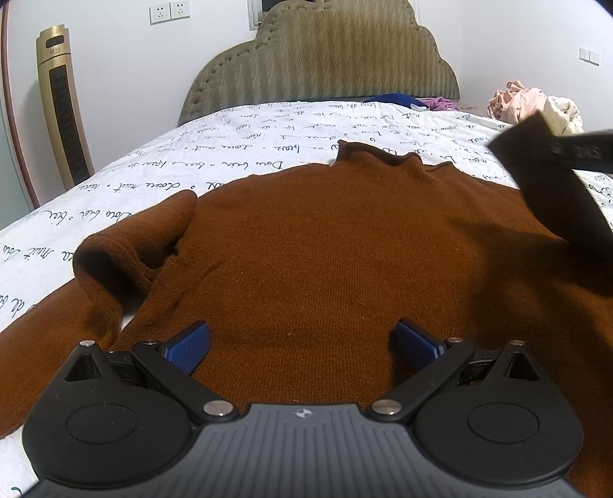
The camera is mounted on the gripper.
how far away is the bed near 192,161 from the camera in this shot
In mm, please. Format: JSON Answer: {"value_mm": 366}
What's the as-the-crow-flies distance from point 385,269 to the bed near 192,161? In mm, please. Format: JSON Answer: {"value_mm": 311}
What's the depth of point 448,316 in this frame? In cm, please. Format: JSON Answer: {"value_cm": 14.6}
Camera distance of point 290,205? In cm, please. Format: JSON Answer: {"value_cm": 25.2}
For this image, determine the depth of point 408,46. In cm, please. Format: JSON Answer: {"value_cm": 141.5}
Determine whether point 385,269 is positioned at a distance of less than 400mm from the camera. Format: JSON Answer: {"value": true}
